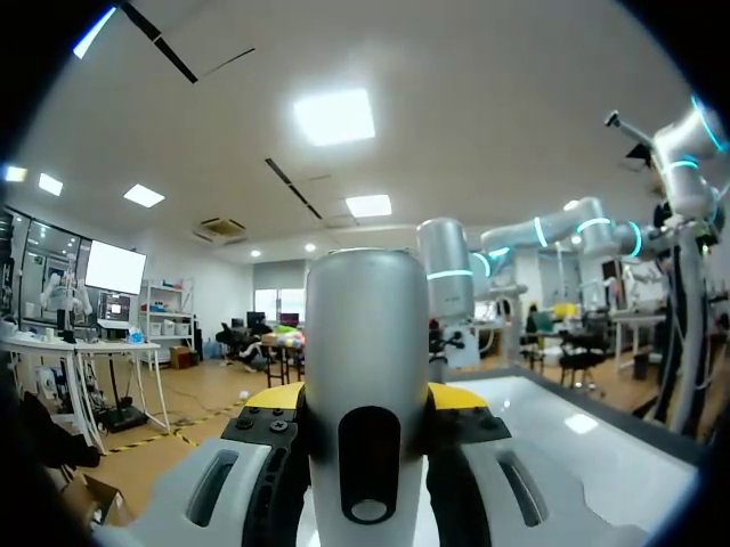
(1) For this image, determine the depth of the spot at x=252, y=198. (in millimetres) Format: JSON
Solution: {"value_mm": 2928}
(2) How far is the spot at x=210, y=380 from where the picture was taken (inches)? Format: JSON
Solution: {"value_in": 110.7}
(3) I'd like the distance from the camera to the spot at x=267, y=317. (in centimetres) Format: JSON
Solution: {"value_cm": 534.6}
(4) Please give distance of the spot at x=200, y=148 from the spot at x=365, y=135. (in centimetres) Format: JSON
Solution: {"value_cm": 169.0}
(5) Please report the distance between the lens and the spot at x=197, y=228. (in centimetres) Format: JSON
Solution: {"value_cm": 348.8}
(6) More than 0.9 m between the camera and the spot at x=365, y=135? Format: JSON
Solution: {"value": true}
